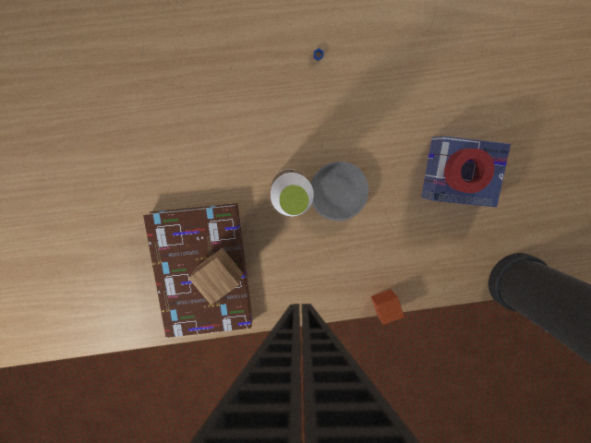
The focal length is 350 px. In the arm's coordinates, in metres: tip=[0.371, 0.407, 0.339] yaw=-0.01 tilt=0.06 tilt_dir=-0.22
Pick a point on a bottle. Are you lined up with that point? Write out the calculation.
Bottle: pixel (291, 194)
Going straight down, the gripper lands at: (284, 207)
Error right in the image: about 0.007 m
Error up in the image: about 0.014 m
Image right, in the arm's axes = (cos(yaw), sin(yaw)) = (cos(-0.01), sin(-0.01)) = (1.000, -0.010)
Image up, in the arm's axes = (-sin(yaw), cos(yaw)) = (0.010, 1.000)
Move = error right * image right + error up * image up = 0.007 * (1.000, -0.010) + 0.014 * (0.010, 1.000) = (0.007, 0.014) m
Target = tip + move = (0.371, 0.407) + (0.007, 0.014) = (0.378, 0.421) m
Distance to move = sqrt(0.007^2 + 0.014^2) = 0.016 m
Lined up (within 0.02 m)? 0.016 < 0.02, so yes
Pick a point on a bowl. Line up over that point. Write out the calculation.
Bowl: pixel (339, 191)
Going straight down, the gripper lands at: (284, 207)
Error right in the image: about 0.082 m
Error up in the image: about -0.001 m
Image right, in the arm's axes = (cos(yaw), sin(yaw)) = (cos(-0.01), sin(-0.01)) = (1.000, -0.010)
Image up, in the arm's axes = (-sin(yaw), cos(yaw)) = (0.010, 1.000)
Move = error right * image right + error up * image up = 0.082 * (1.000, -0.010) + (-0.001) * (0.010, 1.000) = (0.082, -0.002) m
Target = tip + move = (0.371, 0.407) + (0.082, -0.002) = (0.453, 0.405) m
Distance to move = sqrt(0.082^2 + (-0.002)^2) = 0.082 m
Lined up already (within 0.02 m)? 0.082 >= 0.02, so no
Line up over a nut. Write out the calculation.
Nut: pixel (319, 51)
Going straight down, the gripper lands at: (284, 207)
Error right in the image: about 0.054 m
Error up in the image: about 0.187 m
Image right, in the arm's axes = (cos(yaw), sin(yaw)) = (cos(-0.01), sin(-0.01)) = (1.000, -0.010)
Image up, in the arm's axes = (-sin(yaw), cos(yaw)) = (0.010, 1.000)
Move = error right * image right + error up * image up = 0.054 * (1.000, -0.010) + 0.187 * (0.010, 1.000) = (0.056, 0.186) m
Target = tip + move = (0.371, 0.407) + (0.056, 0.186) = (0.427, 0.593) m
Distance to move = sqrt(0.056^2 + 0.186^2) = 0.194 m
Lined up already (within 0.02 m)? 0.194 >= 0.02, so no
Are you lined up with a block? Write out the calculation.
Block: pixel (216, 276)
Going straight down, the gripper lands at: (284, 207)
Error right in the image: about -0.088 m
Error up in the image: about -0.099 m
Image right, in the arm's axes = (cos(yaw), sin(yaw)) = (cos(-0.01), sin(-0.01)) = (1.000, -0.010)
Image up, in the arm's axes = (-sin(yaw), cos(yaw)) = (0.010, 1.000)
Move = error right * image right + error up * image up = -0.088 * (1.000, -0.010) + (-0.099) * (0.010, 1.000) = (-0.089, -0.098) m
Target = tip + move = (0.371, 0.407) + (-0.089, -0.098) = (0.282, 0.309) m
Distance to move = sqrt((-0.089)^2 + (-0.098)^2) = 0.132 m
Lined up (within 0.02 m)? 0.132 >= 0.02, so no
